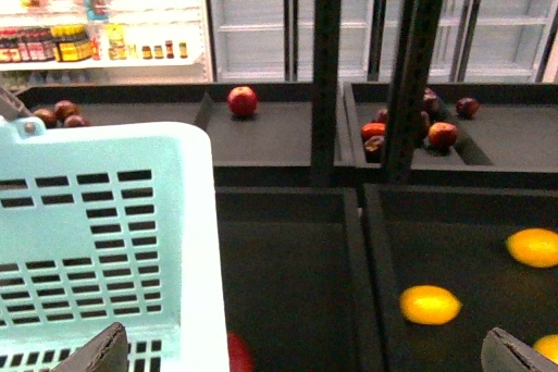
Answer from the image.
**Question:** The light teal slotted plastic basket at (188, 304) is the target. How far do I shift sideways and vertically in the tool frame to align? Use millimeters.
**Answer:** 47 millimeters left and 60 millimeters down

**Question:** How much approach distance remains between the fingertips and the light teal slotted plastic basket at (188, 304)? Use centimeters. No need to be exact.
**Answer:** 9 centimeters

